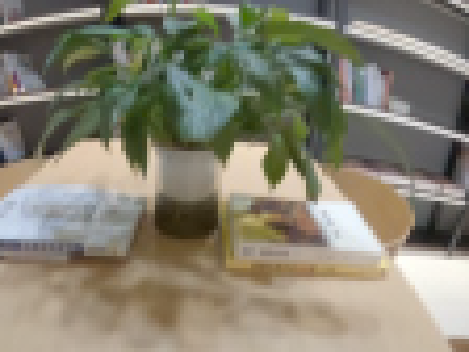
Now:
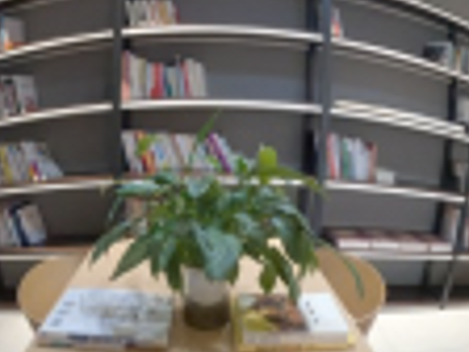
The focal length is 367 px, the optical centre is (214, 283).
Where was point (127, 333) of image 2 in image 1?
[73, 237]
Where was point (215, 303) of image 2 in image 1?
[198, 202]
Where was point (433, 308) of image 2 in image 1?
[440, 254]
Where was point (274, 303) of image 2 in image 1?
[279, 208]
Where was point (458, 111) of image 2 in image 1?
out of view
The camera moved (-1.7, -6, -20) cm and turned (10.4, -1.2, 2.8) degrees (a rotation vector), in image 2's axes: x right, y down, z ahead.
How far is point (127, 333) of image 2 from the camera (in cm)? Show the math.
In image 1: (73, 237)
Lens distortion: too large to triangulate
Estimated depth ≈ 66.2 cm
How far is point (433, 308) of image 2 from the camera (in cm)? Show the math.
In image 1: (440, 254)
Lens distortion: too large to triangulate
Estimated depth ≈ 228.8 cm
